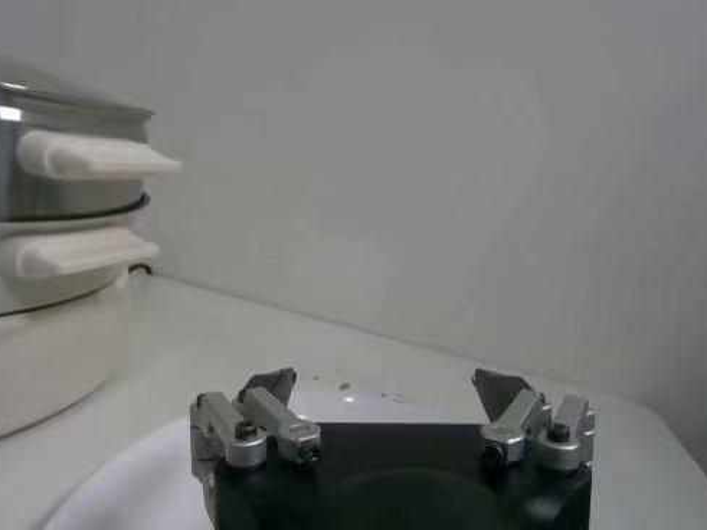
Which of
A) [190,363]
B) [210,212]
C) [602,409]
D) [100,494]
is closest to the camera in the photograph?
[100,494]

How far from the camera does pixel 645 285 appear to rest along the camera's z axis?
515mm

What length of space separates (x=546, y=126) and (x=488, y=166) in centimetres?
7.3

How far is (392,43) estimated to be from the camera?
0.529 meters

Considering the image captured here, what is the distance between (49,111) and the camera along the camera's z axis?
0.269 meters

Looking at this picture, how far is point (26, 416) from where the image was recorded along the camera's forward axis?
1.029 ft

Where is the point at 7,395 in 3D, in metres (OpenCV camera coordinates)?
(-0.217, 0.082, 0.298)

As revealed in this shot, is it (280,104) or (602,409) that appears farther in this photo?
(280,104)

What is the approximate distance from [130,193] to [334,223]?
0.886 ft

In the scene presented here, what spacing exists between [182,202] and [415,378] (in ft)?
1.254

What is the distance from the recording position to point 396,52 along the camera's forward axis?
1.738 feet

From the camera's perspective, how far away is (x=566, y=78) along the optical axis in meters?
0.492

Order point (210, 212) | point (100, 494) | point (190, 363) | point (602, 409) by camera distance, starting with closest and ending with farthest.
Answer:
point (100, 494) < point (190, 363) < point (602, 409) < point (210, 212)

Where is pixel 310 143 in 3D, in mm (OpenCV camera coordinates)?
(-53, -148, 576)

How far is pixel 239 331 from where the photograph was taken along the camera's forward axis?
21.20 inches

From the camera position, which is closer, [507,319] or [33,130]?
[33,130]

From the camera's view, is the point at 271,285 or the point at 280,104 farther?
the point at 271,285

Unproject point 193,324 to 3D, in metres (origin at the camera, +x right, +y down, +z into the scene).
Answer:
(-0.180, 0.067, 0.534)

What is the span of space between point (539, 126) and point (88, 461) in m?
0.508

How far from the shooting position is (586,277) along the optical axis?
529mm

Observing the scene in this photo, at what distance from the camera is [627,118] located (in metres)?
0.486

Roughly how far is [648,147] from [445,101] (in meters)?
0.220

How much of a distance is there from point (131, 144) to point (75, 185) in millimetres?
43
